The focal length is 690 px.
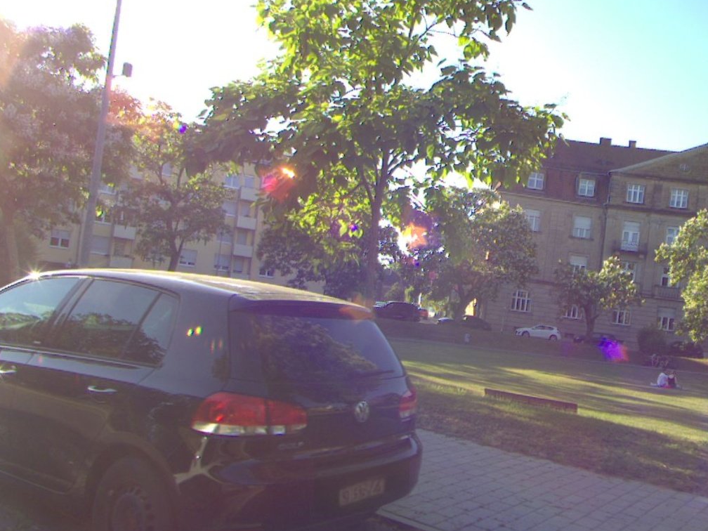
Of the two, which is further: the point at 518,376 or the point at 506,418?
the point at 518,376

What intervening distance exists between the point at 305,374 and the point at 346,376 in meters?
0.22

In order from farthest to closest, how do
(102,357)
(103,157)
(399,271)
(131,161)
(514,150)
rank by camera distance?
(399,271)
(131,161)
(103,157)
(514,150)
(102,357)

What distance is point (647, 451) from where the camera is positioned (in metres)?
6.94

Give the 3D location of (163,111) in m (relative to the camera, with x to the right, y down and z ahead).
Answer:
(-11.55, -9.19, 46.96)

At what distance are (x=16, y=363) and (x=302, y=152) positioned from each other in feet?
18.4

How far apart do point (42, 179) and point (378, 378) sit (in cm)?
1357

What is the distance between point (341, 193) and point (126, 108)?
679 centimetres

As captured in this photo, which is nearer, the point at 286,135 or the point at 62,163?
the point at 286,135

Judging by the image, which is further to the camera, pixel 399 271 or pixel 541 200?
pixel 541 200

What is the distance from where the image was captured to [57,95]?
1504 centimetres

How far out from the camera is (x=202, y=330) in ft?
11.8

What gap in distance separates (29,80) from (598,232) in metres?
62.3

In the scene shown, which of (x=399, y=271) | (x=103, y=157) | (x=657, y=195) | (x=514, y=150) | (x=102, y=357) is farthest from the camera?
(x=657, y=195)

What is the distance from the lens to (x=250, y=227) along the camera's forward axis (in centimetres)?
7354

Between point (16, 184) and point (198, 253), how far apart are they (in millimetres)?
59831

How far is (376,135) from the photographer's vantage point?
27.4 feet

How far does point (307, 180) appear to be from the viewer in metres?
8.94

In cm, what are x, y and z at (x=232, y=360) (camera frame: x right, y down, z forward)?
(-57, 44, 348)

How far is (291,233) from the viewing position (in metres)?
13.0

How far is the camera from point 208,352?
346 centimetres

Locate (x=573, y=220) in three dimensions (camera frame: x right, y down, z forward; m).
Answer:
(22.55, -4.58, 69.00)

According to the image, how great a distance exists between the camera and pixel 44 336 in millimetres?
4257
